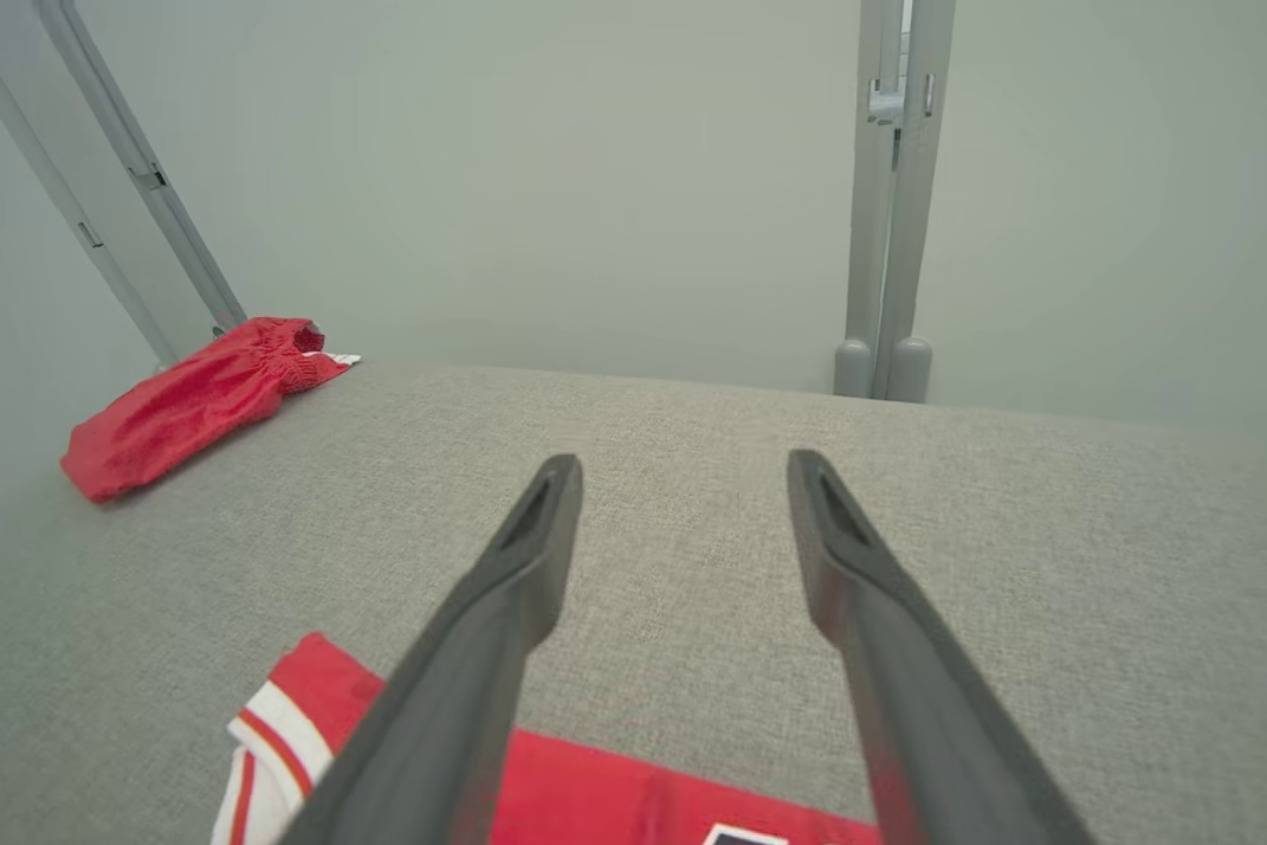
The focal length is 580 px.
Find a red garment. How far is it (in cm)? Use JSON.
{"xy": [219, 392], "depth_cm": 41.8}
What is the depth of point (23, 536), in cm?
34.5
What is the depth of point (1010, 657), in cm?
20.5
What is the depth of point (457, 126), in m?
0.618
